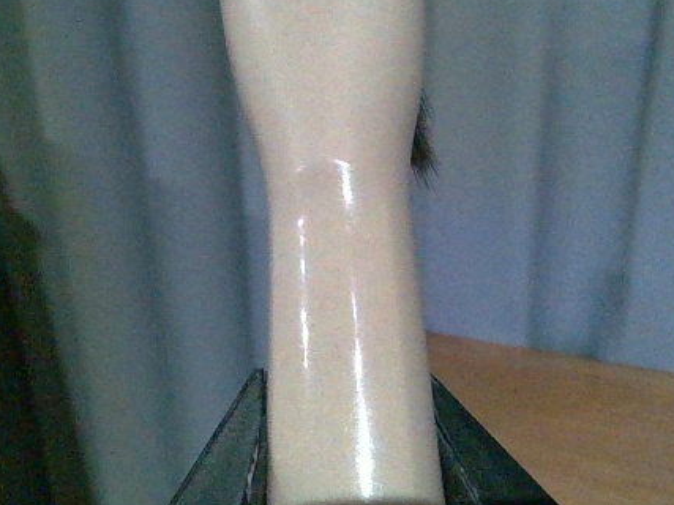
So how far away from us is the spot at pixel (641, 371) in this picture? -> 65.0 cm from the camera.
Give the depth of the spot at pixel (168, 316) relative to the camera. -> I'd say 75.7 cm.
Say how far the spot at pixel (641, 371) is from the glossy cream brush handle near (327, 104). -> Close to 64.6 cm.
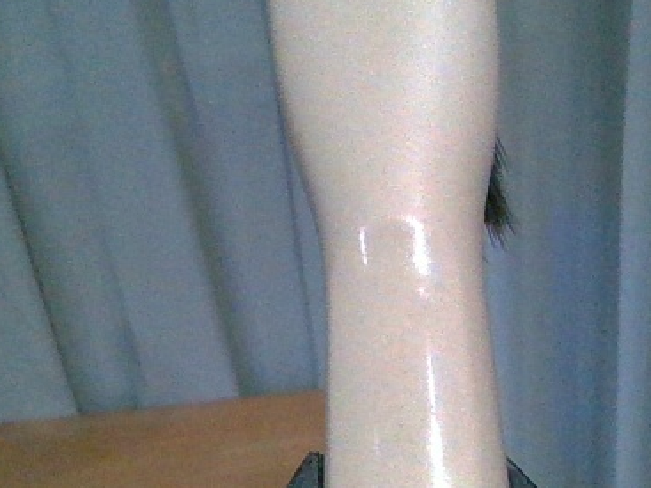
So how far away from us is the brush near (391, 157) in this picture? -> 10.0 cm from the camera.
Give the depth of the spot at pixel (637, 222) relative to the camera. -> I'd say 64.5 cm.
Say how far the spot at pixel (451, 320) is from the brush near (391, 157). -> Close to 2.5 cm.
